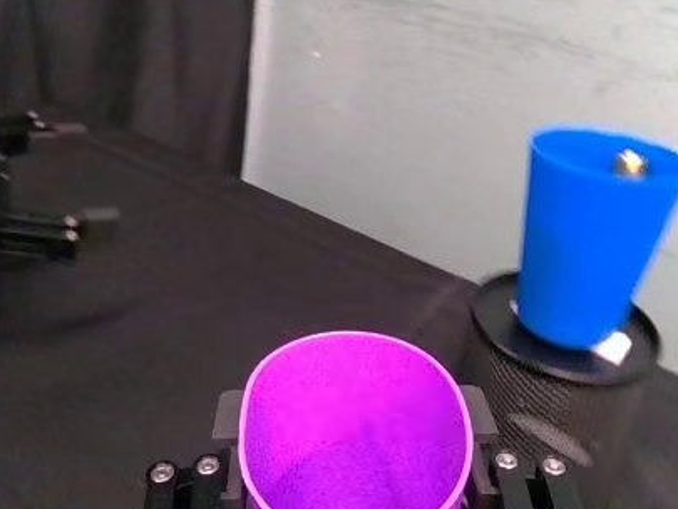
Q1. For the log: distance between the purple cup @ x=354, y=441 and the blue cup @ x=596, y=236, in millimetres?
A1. Approx. 136mm

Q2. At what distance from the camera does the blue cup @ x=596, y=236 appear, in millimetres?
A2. Approx. 258mm

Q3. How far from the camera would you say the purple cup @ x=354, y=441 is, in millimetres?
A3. Approx. 178mm

